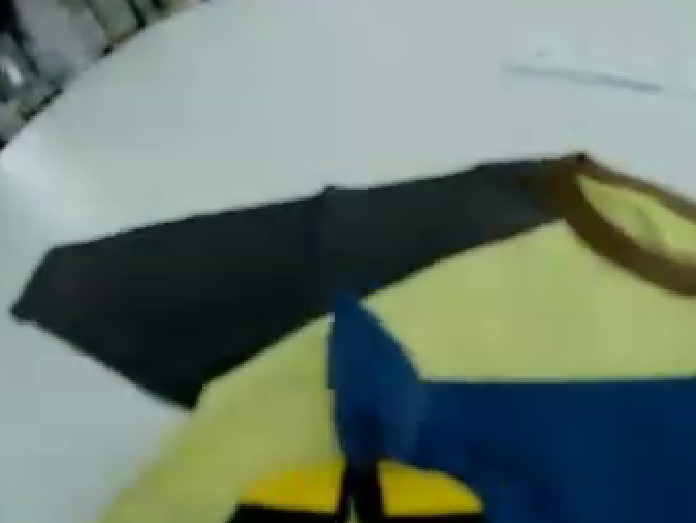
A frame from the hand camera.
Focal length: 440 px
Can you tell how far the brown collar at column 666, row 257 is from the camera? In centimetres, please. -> 15.5 cm
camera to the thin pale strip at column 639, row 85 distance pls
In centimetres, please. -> 24.5 cm
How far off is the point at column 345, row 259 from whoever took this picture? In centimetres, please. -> 22.2 cm
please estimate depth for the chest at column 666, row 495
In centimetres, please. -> 9.9 cm
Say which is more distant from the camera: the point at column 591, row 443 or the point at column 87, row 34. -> The point at column 87, row 34
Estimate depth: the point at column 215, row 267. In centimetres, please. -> 25.6 cm
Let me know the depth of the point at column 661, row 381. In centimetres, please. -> 12.5 cm
